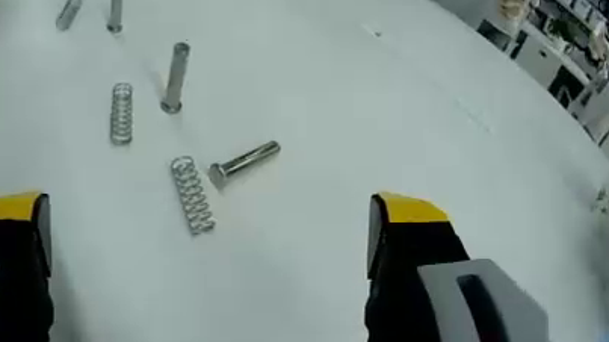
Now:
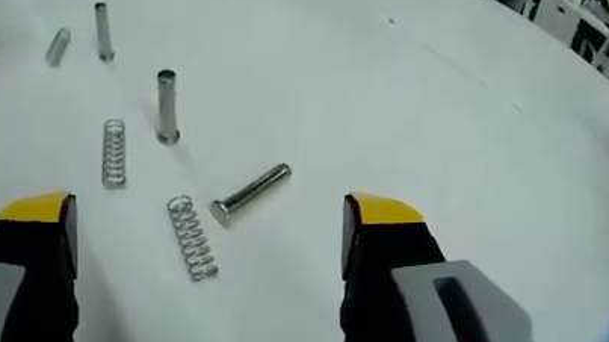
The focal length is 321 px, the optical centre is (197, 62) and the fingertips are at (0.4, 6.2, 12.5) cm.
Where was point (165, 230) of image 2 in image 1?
[167, 187]
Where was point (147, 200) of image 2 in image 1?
[151, 158]
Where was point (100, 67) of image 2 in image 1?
[107, 37]
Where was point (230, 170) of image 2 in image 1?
[226, 140]
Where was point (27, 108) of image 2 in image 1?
[38, 66]
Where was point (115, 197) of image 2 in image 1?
[121, 153]
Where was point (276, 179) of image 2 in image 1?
[268, 154]
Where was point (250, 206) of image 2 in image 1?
[243, 173]
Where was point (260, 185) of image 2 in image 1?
[253, 157]
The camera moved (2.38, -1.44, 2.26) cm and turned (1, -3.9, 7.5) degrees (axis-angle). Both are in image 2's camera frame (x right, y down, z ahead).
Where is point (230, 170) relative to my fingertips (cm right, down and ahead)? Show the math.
Match in image 1: (226, 140)
Lens distortion: small
Without the rotation = (226, 140) rotated by (-1, 3.9, -7.5) degrees = (259, 141)
Disparity in x = 259 - 230 = 29 px
Pixels from centre = 259 - 197 = 62 px
Depth = (focal length * move right - pixels from centre * move ahead) / disparity = (321 * 2.38 - 62 * 2.26) / 29 = (763.98 - 140.12) / 29 = 623.86 / 29 = 21.5 cm
Right of the camera ≈ 2.3 cm
Down from the camera ≈ 7.5 cm
From the fingertips = (right, down, depth) - fingertips = (2.3, 7.5, 21.5) - (0.4, 6.2, 12.5) = (1.9, 1.3, 9.0) cm
Would closing now pinch that exact spot? no
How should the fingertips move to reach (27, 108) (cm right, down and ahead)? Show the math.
Match in image 1: (38, 66)
Lens distortion: too large to triangulate
Estimated depth ≈ 25.2 cm
Right of the camera ≈ -14.9 cm
Down from the camera ≈ 4.0 cm
From the fingertips = (right, down, depth) - fingertips = (-14.9, 4.0, 25.2) - (0.4, 6.2, 12.5) = (-15.3, -2.2, 12.7) cm
Would closing now pinch that exact spot? no
